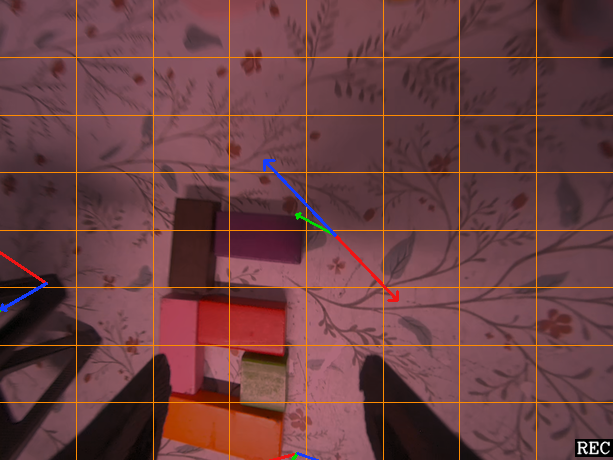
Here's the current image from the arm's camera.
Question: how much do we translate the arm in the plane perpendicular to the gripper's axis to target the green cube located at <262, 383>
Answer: left 0.5 cm / down 8.0 cm

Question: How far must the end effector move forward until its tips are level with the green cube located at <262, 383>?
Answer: 4.9 cm

